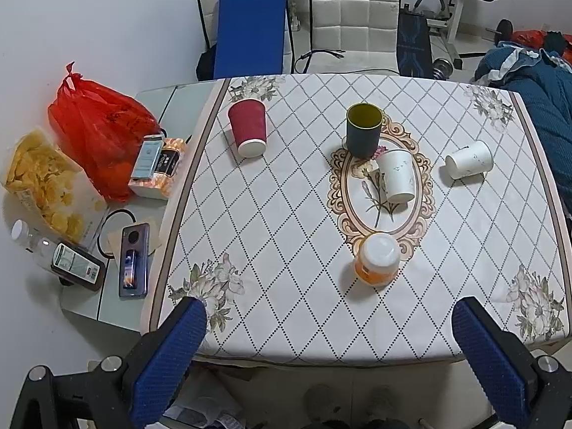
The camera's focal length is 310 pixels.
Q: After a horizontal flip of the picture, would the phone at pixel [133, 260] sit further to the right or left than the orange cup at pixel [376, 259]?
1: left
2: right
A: 2
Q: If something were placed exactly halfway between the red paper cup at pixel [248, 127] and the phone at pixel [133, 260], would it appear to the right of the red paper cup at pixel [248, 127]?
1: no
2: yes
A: 1
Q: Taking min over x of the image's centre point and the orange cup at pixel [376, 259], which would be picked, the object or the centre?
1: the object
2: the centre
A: 2
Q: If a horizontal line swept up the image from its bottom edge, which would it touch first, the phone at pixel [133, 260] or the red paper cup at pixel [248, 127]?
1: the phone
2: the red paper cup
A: 1
